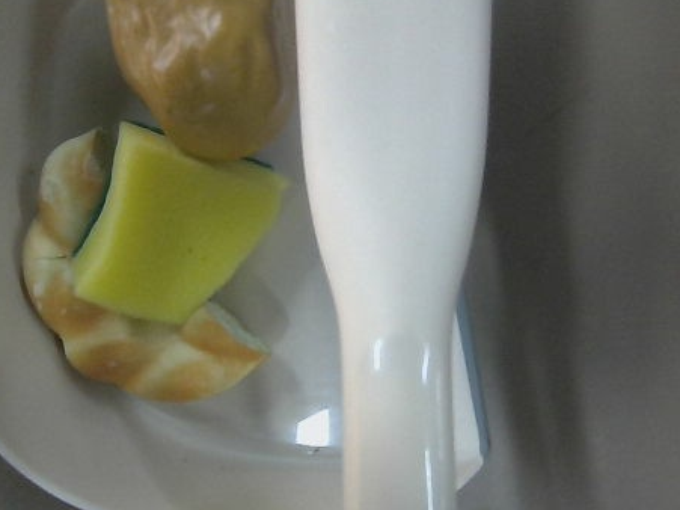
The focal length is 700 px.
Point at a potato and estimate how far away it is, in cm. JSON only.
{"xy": [201, 56], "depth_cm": 19.4}
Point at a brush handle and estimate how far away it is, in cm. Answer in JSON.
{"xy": [392, 52], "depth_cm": 14.7}
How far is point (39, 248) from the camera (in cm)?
24.1
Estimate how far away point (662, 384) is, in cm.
24.1
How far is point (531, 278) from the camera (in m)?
0.241
